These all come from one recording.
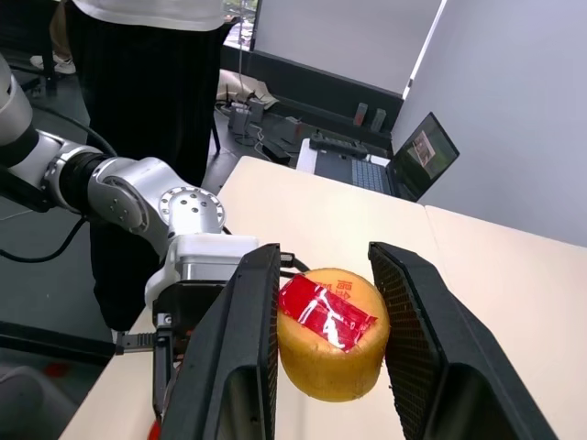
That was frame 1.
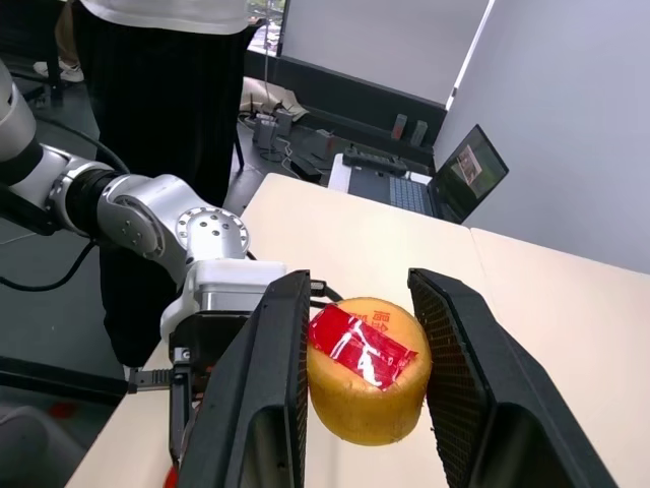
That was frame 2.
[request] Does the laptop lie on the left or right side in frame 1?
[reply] right
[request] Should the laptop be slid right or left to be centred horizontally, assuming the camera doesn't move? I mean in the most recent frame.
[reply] left
